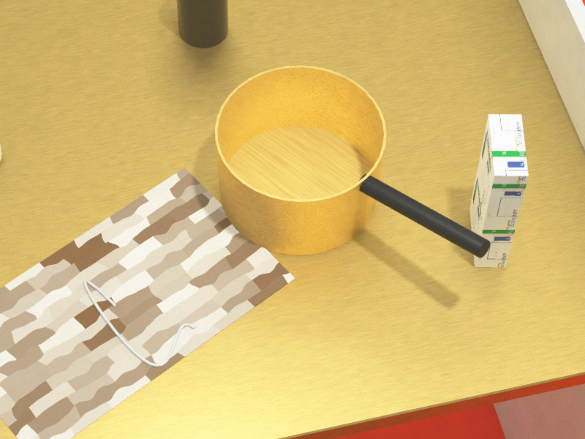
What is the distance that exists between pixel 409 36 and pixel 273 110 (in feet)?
0.80

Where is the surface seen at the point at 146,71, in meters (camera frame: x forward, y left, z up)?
(1.984, 0.189, 0.192)

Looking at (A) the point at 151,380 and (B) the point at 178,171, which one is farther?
(B) the point at 178,171

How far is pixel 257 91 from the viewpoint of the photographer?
1854 millimetres

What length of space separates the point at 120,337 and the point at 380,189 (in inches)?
13.47

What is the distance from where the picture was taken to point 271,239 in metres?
1.81

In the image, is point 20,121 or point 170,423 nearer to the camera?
point 170,423

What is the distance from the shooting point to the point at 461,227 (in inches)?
66.44

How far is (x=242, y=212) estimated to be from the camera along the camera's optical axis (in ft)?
5.90

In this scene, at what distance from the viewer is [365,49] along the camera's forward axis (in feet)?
6.60

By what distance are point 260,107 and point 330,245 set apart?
197mm

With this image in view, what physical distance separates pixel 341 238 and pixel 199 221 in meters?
0.17

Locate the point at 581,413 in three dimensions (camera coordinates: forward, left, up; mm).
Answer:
(2139, -403, -271)

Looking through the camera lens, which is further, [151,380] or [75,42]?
[75,42]

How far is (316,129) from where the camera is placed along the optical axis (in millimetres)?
1930

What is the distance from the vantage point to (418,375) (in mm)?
1740

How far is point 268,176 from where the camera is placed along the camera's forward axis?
1.89 metres

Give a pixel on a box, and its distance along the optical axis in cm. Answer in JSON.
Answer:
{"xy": [499, 187], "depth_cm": 168.9}
